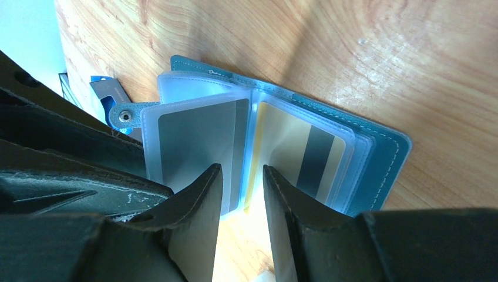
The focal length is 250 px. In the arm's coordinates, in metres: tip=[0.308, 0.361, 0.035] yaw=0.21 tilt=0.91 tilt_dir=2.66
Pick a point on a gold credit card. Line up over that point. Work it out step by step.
Gold credit card: at (296, 148)
Going straight down, the gripper lands at: (255, 161)
Error right in the image ≈ 0.031 m
Error up in the image ≈ 0.018 m
Image right, in the arm's axes = (cos(yaw), sin(yaw)) = (cos(0.21), sin(0.21)) = (0.978, 0.208)
Image up, in the arm's axes = (-sin(yaw), cos(yaw)) = (-0.208, 0.978)
Move = error right × image right + error up × image up = 0.031 × (0.978, 0.208) + 0.018 × (-0.208, 0.978) = (0.027, 0.024) m
New position = tip + move = (0.308, 0.361) + (0.027, 0.024) = (0.335, 0.385) m
Distance to move = √(0.027² + 0.024²) = 0.036 m
Lined up already (within 0.02 m)? 0.036 ≥ 0.02, so no
